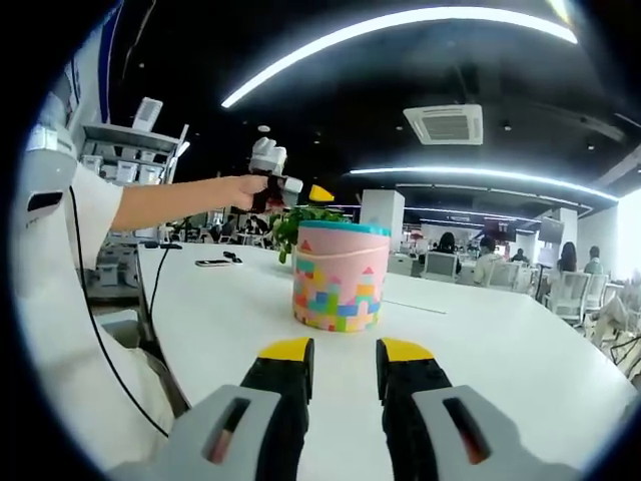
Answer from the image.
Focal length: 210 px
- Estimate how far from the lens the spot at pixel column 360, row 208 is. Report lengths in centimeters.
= 549.1
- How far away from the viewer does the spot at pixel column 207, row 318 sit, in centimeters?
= 33.1
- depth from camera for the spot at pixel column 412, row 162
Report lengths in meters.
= 3.769
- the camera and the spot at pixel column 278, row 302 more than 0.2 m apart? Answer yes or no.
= Yes
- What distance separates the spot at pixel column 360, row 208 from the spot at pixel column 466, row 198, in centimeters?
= 304.8
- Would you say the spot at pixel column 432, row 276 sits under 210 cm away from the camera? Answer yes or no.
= No
